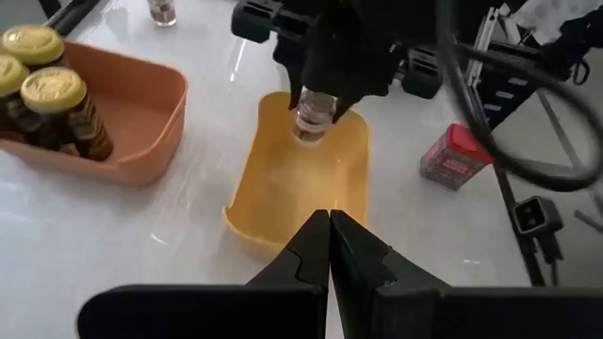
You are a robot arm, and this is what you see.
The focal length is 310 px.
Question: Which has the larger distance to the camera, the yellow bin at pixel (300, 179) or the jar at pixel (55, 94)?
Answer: yellow bin

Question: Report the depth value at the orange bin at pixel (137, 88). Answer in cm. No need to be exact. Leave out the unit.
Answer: 40

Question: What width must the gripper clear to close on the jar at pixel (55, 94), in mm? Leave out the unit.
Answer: 50

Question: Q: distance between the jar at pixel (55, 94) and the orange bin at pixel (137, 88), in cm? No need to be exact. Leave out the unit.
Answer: 13

